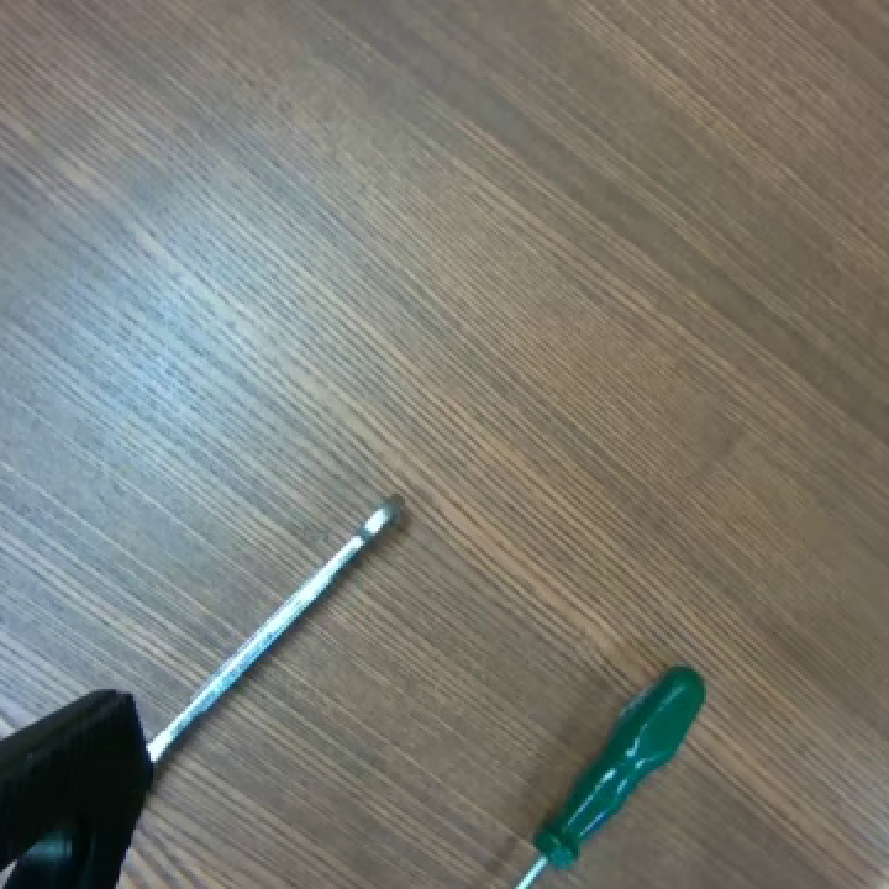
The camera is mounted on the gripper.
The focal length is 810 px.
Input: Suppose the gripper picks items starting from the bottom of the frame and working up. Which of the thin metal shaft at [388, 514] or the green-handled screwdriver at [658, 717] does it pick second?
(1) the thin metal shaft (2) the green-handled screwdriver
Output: 1
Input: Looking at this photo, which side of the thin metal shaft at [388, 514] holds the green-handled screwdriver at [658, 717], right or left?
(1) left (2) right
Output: 2
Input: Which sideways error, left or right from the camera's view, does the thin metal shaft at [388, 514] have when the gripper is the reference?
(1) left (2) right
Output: 1
